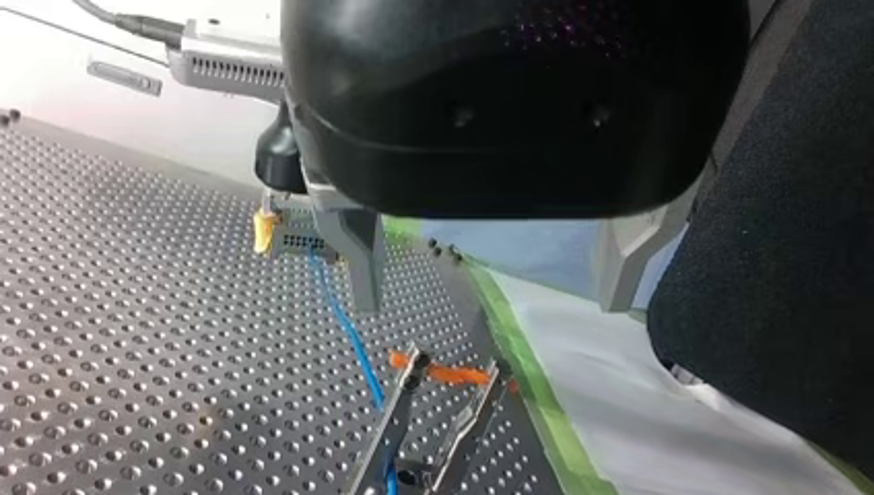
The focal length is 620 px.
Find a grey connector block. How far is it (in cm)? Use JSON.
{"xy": [223, 60], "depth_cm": 30.4}
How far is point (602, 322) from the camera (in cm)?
85.0
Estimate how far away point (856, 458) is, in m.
0.717
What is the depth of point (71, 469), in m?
0.299
